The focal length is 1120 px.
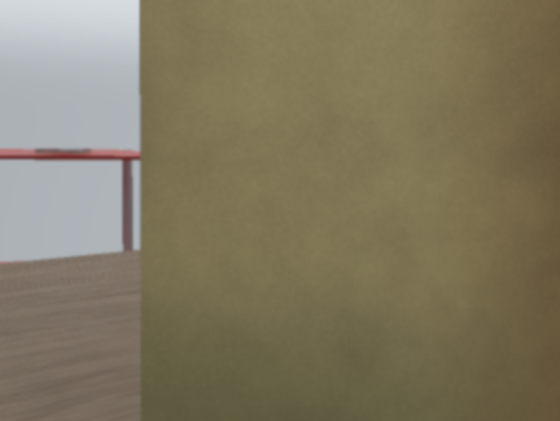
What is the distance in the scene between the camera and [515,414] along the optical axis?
0.951 feet

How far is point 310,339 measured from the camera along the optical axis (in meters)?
0.288

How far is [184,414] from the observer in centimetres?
29.0

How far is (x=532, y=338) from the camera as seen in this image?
0.945ft

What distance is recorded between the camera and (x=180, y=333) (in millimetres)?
288

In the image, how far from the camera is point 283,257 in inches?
11.28
